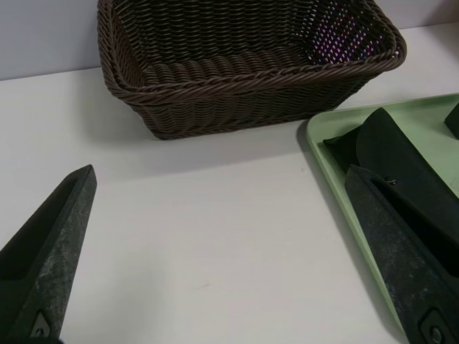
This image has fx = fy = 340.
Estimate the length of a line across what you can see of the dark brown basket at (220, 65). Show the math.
Real span ≈ 27.1 cm
Opposite edges: (102, 69), (390, 69)
Apparent span = 390 − 102 = 288 px
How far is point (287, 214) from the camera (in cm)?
33.3
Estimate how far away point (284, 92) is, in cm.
33.7
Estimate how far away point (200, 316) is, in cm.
28.1
